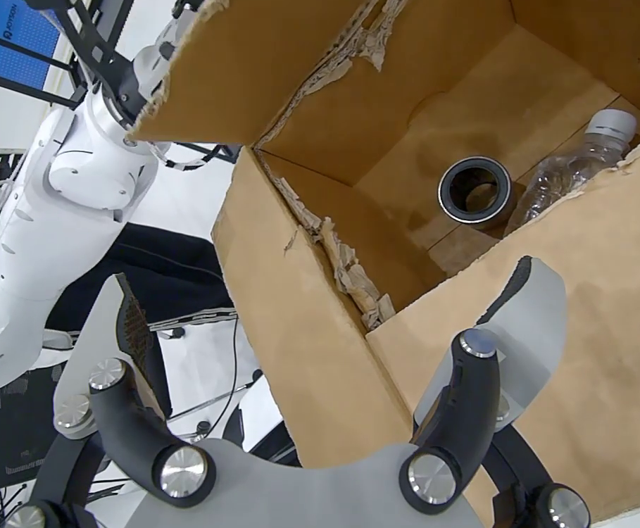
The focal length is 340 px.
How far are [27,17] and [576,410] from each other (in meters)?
3.469

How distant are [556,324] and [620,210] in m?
0.092

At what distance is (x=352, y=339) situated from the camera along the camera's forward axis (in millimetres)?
213

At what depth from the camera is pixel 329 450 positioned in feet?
0.752

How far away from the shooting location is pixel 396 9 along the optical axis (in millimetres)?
224

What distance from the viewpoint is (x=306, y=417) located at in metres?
0.244

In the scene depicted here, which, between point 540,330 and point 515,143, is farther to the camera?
point 515,143

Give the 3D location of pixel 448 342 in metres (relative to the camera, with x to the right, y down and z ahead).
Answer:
(0.065, 0.042, 0.180)

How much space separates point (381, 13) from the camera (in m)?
0.222

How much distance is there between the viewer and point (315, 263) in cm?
23.3

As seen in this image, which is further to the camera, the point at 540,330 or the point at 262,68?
the point at 262,68

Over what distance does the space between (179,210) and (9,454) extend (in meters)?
1.258

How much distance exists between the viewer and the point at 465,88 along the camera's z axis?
313mm

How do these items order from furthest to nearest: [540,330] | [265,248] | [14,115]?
[14,115] → [265,248] → [540,330]

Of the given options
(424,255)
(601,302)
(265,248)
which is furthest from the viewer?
(424,255)

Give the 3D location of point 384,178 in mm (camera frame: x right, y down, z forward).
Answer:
(65, -90, 364)

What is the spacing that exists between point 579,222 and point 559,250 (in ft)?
0.049

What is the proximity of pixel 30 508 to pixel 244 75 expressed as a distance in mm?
223

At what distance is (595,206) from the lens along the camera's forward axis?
0.142 meters

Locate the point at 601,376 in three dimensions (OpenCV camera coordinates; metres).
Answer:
(0.117, 0.048, 0.139)

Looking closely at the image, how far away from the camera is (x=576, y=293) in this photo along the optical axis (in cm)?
14.5

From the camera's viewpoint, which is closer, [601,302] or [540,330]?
[540,330]

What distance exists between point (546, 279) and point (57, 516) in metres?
0.124
